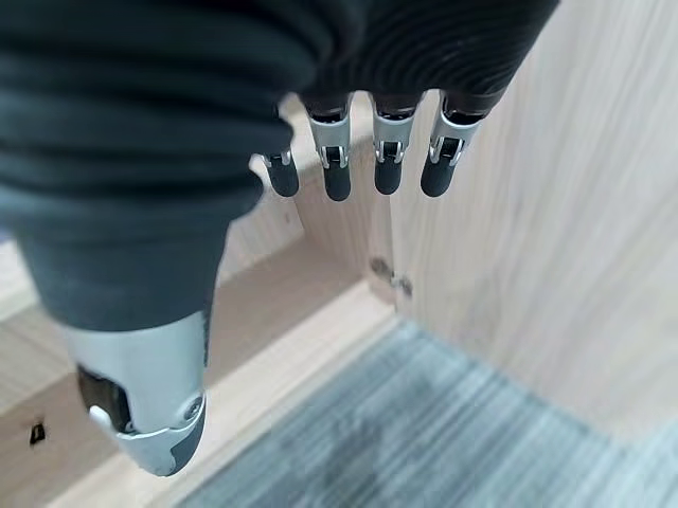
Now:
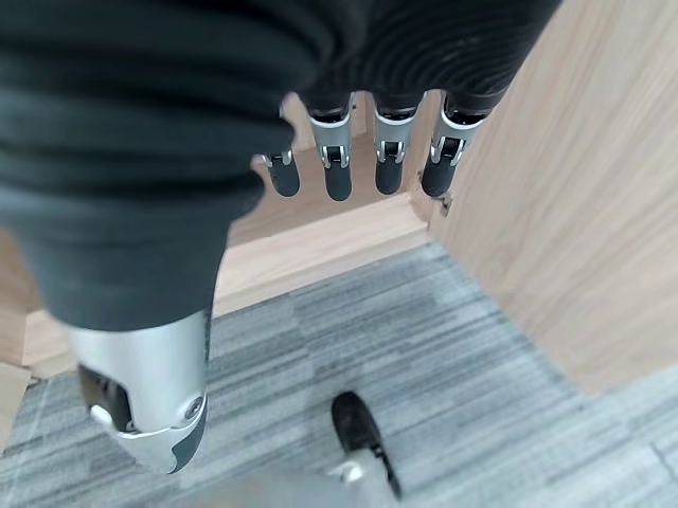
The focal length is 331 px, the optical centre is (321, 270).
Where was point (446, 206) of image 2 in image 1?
[408, 287]
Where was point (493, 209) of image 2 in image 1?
[454, 278]
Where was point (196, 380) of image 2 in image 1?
on the gripper
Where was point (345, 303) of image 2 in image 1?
[338, 418]
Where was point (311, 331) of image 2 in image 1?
[308, 470]
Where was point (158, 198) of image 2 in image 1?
on the gripper
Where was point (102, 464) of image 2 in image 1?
out of view
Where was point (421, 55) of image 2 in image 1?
on the gripper
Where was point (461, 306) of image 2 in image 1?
[458, 380]
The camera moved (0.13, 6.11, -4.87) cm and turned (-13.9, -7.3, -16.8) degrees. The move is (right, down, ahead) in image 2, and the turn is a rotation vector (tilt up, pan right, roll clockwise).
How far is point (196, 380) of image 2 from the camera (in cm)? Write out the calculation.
In image 1: it moves with the camera, so can't triangulate
Estimated depth ≈ 9.0 cm
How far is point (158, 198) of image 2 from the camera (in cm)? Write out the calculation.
In image 1: it moves with the camera, so can't triangulate
Estimated depth ≈ 5.3 cm
